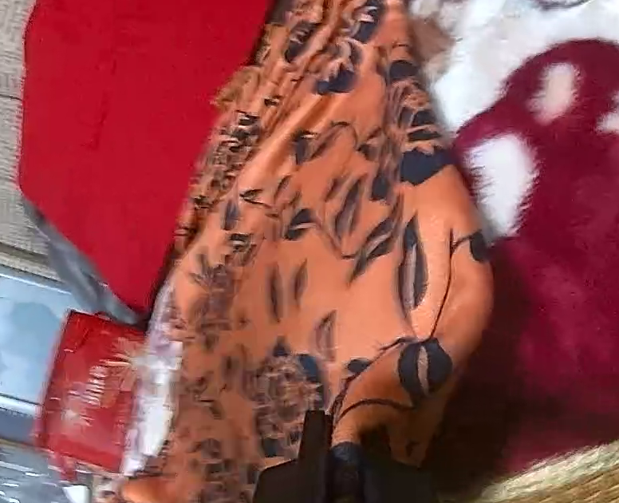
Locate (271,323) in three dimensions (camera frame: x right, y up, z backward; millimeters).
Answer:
(-20, -38, -255)

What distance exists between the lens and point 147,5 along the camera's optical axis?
62.5 cm

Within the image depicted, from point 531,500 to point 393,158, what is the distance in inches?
4.94

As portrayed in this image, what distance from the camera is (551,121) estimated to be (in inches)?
4.84

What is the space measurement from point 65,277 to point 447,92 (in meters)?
1.474

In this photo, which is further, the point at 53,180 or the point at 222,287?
the point at 53,180

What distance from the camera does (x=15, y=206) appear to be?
133.9cm

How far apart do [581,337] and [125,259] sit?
100.2 centimetres

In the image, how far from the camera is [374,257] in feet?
0.588

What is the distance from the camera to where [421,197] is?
0.516ft

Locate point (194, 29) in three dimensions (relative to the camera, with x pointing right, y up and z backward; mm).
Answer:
(-160, 306, -614)

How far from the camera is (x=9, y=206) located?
1331 millimetres

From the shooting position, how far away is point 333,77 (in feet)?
0.831

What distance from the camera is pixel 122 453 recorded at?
82.8 centimetres

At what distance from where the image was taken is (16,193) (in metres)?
1.298

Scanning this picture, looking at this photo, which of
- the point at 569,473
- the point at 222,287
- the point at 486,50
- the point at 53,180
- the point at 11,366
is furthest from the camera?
the point at 11,366

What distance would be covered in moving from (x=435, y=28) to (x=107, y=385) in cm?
88.3

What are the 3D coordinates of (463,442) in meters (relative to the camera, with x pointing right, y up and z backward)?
(0.046, -0.057, -0.134)

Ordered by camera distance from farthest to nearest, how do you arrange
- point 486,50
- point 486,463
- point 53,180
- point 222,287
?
point 53,180 > point 222,287 > point 486,50 > point 486,463

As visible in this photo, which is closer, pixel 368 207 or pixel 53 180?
pixel 368 207

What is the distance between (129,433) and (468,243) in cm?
84.5

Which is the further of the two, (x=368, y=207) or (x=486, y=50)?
(x=368, y=207)

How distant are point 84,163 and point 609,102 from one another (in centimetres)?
96.2
